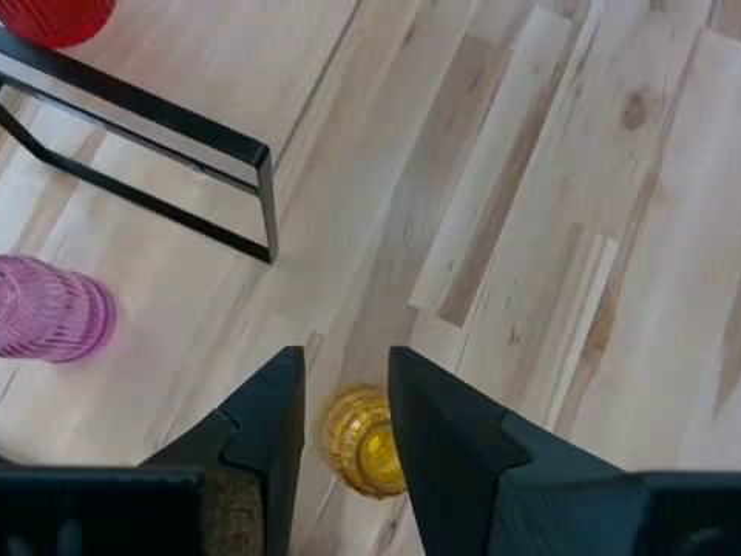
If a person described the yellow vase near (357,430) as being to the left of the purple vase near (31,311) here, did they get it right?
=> No.
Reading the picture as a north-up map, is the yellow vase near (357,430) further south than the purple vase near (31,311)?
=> Yes.
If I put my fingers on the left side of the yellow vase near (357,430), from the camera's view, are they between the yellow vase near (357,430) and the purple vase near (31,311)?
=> Yes.
